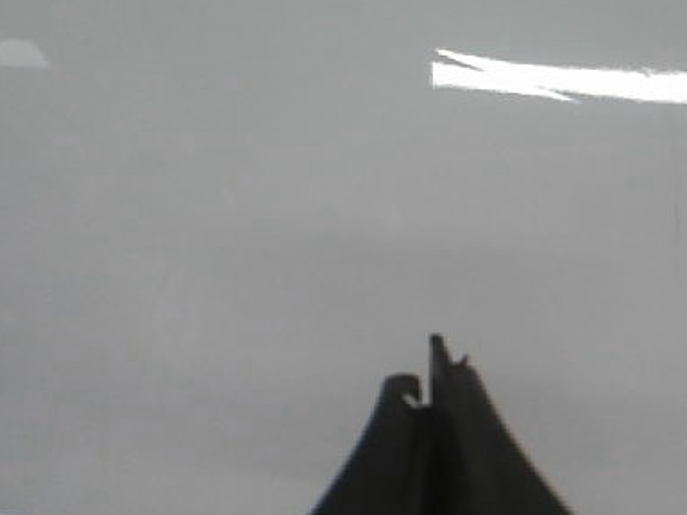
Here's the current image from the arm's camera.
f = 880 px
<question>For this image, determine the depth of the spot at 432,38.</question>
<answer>approximately 344 millimetres</answer>
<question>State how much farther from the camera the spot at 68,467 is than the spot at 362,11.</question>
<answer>approximately 54 millimetres</answer>
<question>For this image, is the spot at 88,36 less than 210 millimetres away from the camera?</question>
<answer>nope</answer>
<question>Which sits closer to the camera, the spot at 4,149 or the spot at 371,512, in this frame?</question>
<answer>the spot at 371,512</answer>
